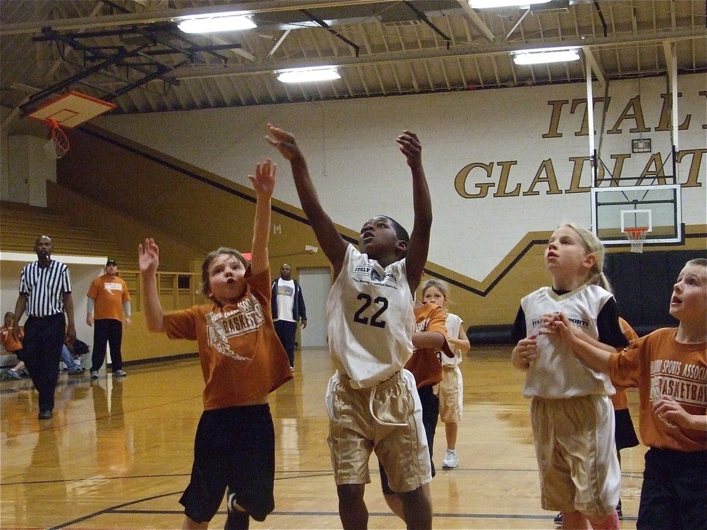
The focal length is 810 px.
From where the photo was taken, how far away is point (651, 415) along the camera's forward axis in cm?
299

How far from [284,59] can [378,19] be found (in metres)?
3.59

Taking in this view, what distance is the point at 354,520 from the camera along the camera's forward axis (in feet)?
10.3

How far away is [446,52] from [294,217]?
19.7 ft

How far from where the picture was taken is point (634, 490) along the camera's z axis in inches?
194

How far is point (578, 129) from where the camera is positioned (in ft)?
59.9

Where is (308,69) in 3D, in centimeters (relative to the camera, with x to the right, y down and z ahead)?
(-90, -391, 1625)

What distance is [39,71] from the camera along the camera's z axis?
1941cm

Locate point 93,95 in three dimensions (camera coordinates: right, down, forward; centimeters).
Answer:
(-654, -426, 2048)

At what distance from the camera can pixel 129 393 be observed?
11.1m

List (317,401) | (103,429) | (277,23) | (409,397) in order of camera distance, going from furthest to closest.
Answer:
(277,23) → (317,401) → (103,429) → (409,397)

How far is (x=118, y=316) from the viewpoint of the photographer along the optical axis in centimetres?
1304

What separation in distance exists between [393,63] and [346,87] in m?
1.49

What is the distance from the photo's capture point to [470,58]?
18109 millimetres

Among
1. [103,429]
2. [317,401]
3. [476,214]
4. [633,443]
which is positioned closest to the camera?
[633,443]

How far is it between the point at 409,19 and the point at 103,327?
796 cm

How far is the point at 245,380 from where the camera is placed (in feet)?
11.2

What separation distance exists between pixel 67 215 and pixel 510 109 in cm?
1160

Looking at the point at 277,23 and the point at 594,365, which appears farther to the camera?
the point at 277,23

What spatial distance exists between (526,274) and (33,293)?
1254cm

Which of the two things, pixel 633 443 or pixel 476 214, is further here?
pixel 476 214

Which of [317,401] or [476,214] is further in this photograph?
[476,214]

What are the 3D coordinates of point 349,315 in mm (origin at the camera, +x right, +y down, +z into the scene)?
(-15, 206, 3291)
